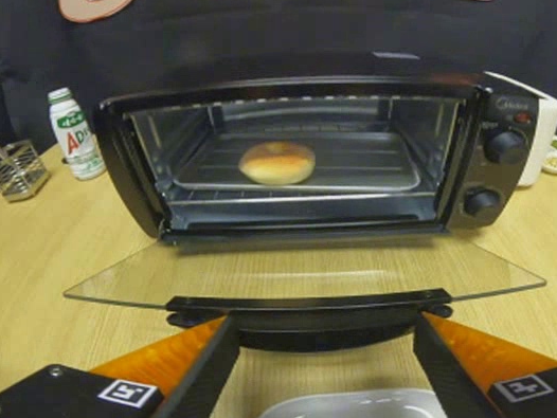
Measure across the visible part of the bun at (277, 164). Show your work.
Real size ≈ 7.9 cm
Edges: (238, 164), (315, 164)
Apparent size = 315 − 238 = 77 px
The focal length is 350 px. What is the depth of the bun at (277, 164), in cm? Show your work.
Distance from the camera = focal length × real size / apparent size = 350 × 7.9 / 77 = 35.9 cm
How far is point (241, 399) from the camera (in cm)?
20.8
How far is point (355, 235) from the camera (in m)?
0.337
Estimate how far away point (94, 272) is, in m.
0.320
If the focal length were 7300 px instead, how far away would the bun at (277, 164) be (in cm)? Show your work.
Distance from the camera = focal length × real size / apparent size = 7300 × 7.9 / 77 = 749.0 cm
